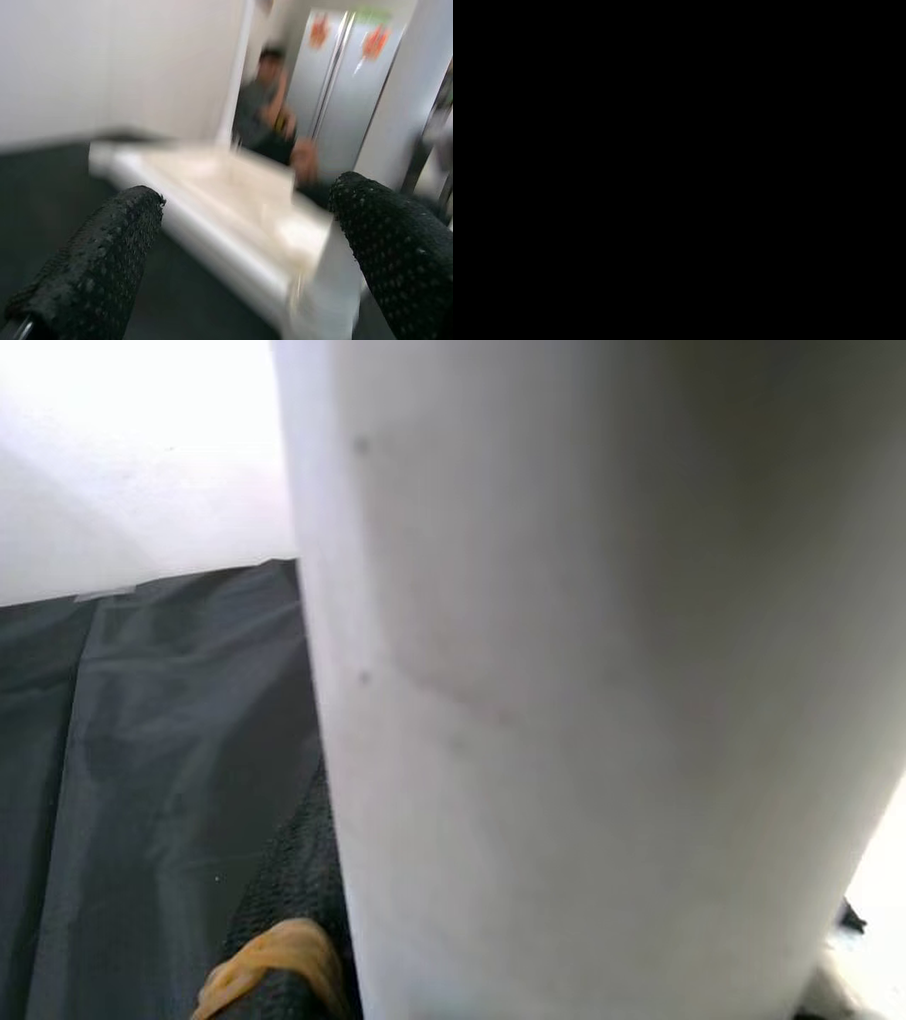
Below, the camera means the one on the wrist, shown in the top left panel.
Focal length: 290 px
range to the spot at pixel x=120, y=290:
6.7 cm
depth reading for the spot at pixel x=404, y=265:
6.5 cm
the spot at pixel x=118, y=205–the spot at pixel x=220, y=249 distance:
29.0 cm
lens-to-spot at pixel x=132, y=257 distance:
7.4 cm
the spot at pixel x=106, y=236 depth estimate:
6.5 cm
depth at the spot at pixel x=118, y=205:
7.8 cm
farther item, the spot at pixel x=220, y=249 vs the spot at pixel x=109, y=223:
the spot at pixel x=220, y=249
